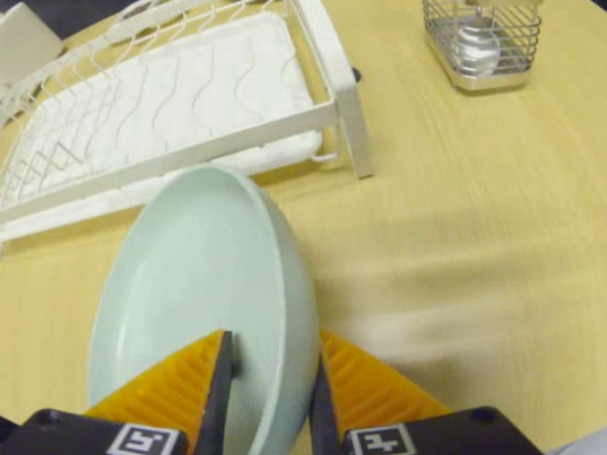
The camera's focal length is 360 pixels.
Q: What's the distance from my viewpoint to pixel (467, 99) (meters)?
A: 0.260
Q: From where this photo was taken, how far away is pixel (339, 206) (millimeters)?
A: 232
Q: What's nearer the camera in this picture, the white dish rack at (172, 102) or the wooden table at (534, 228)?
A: wooden table
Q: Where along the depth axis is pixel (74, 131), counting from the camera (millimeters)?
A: 332
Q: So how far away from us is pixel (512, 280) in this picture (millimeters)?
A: 186
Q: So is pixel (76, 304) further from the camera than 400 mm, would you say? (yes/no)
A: no
